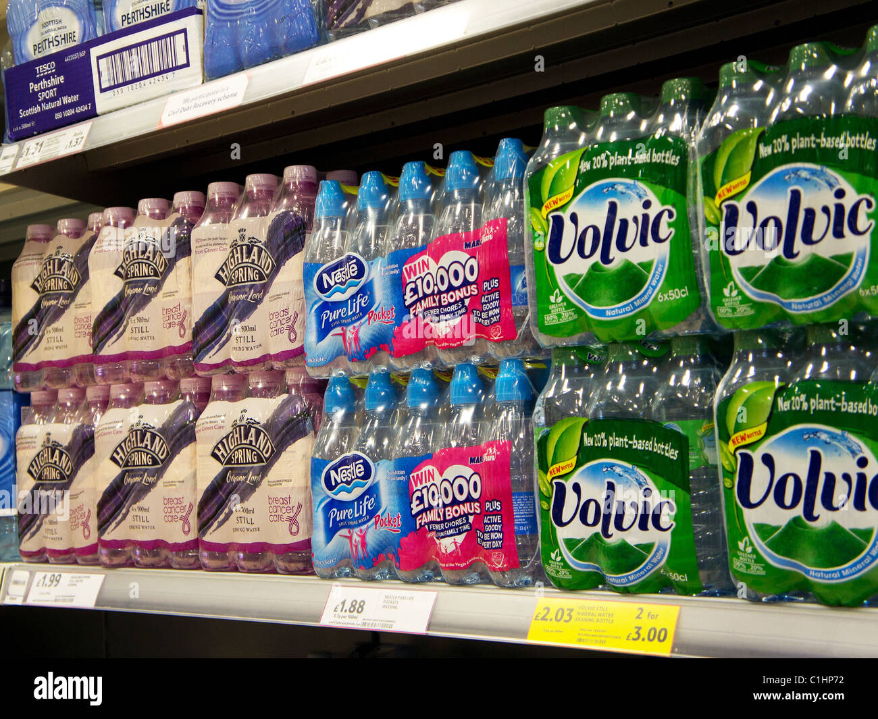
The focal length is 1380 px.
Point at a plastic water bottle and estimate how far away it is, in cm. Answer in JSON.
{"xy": [702, 458], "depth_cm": 113.0}
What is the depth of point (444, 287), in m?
1.294
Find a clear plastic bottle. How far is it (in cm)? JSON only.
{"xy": [748, 371], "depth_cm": 110.8}
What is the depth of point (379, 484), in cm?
131.3
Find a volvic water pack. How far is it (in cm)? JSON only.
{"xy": [615, 221], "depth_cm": 116.2}
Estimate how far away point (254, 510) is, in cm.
141.5
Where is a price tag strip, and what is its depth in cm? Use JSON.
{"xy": [605, 625], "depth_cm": 110.6}
